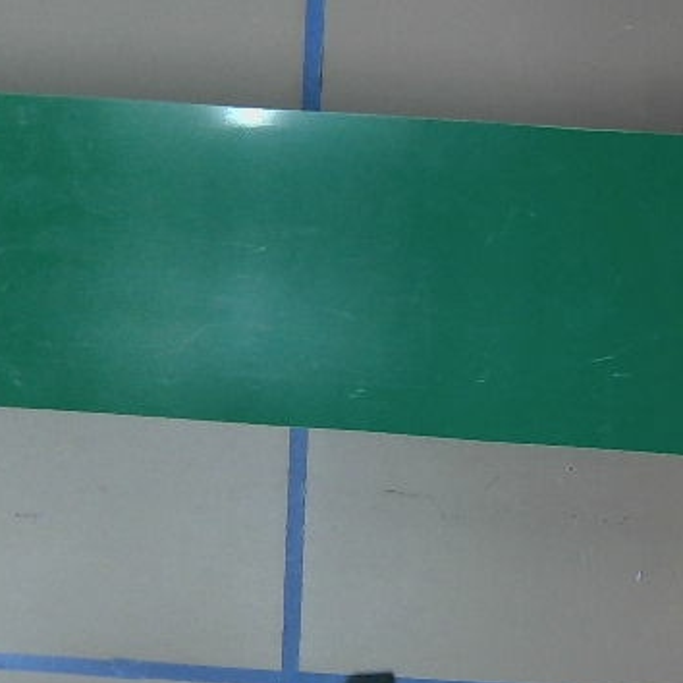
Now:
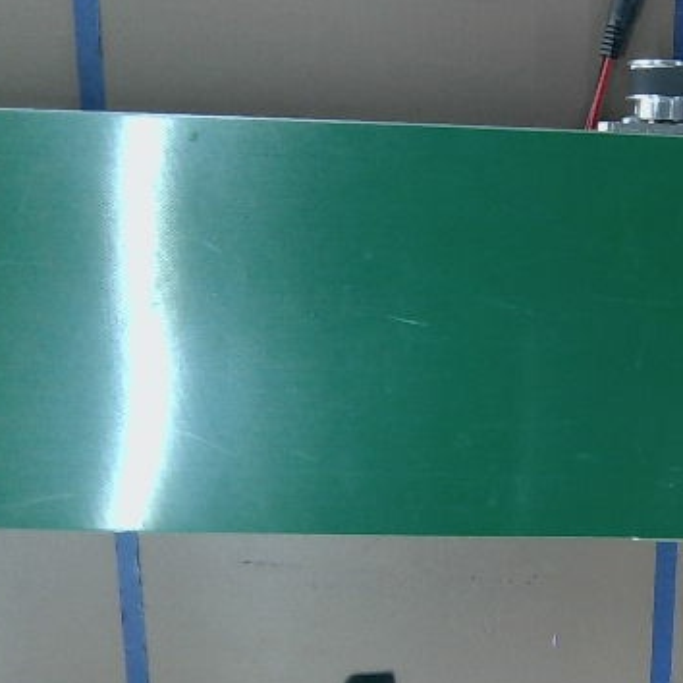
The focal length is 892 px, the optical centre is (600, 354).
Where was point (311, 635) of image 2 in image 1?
[437, 559]
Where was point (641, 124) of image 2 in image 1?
out of view
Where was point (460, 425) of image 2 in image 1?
[579, 358]
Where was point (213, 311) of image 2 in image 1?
[400, 261]
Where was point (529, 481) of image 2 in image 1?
[631, 406]
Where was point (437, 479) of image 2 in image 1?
[559, 400]
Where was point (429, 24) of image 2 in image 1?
[566, 68]
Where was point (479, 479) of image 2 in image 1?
[592, 402]
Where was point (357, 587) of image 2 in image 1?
[478, 518]
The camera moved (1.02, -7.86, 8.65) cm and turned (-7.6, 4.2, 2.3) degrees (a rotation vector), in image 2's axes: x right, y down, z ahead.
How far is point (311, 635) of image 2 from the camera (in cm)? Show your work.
Same point in image 1: (437, 559)
Lens distortion: small
With the camera's turn undone = (437, 559) rotated by (7.6, -4.2, -2.3) degrees = (379, 447)
Parallax in y = 447 - 635 = -188 px
Pixels from centre = 447 - 354 = 93 px
Depth = (focal length × move down - pixels from centre × move ahead) / parallax = (892 × (-7.86) - 93 × 8.65) / (-188) = (-7011.12 - 804.45) / (-188) = -7815.57 / (-188) = 41.6 cm
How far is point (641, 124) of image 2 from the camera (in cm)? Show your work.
Same point in image 1: out of view, so can't triangulate
Depth by eye ≈ 31.5 cm
